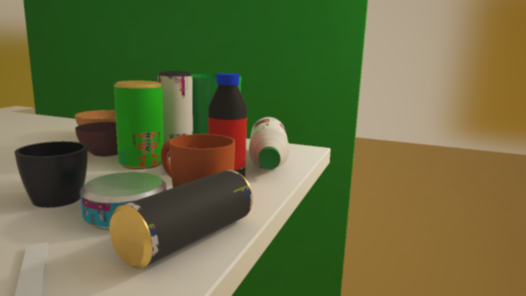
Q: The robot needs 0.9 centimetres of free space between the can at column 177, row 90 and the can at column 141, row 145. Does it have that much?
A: yes
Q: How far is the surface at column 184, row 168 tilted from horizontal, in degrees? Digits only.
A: 88
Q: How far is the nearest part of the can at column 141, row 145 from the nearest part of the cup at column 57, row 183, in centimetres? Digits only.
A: 9.0
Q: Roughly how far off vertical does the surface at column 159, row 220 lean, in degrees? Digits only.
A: 38
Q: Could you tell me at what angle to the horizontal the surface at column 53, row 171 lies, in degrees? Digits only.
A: 84
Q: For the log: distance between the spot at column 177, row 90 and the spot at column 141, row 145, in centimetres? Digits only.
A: 10.7
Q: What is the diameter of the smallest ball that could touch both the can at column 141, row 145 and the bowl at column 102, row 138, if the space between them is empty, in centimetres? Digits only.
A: 1.4
